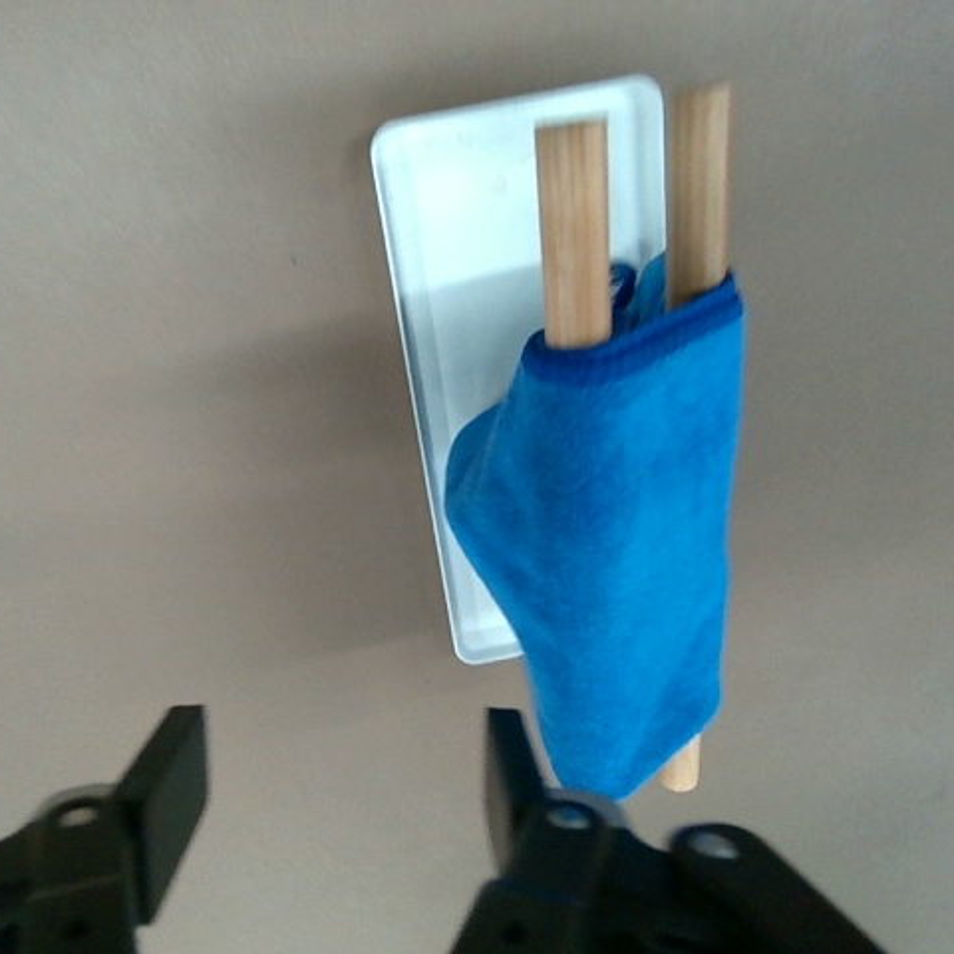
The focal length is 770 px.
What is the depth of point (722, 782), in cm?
43.2
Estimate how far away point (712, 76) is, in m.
0.281
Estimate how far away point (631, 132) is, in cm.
28.0
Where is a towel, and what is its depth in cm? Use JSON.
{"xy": [587, 501], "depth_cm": 19.6}
